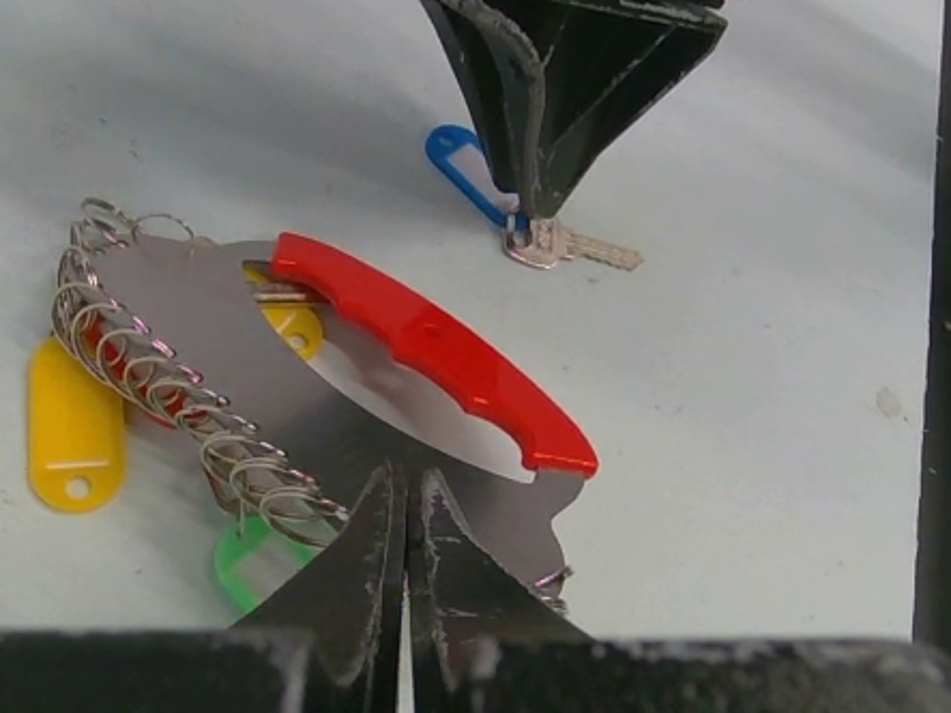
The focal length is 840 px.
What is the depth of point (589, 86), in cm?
23.8
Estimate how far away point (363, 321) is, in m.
0.235
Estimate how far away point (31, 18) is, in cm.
27.8
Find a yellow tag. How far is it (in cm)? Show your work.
Pixel: (76, 467)
Edge pixels: (31, 425), (123, 425)
Span in pixels = 123 - 31 = 92 px
Real span ≈ 2.2 cm
Distance from the camera = focal length × real span / span in pixels = 840 × 2.2 / 92 = 20.1 cm
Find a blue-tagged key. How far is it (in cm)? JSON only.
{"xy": [454, 149], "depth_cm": 30.3}
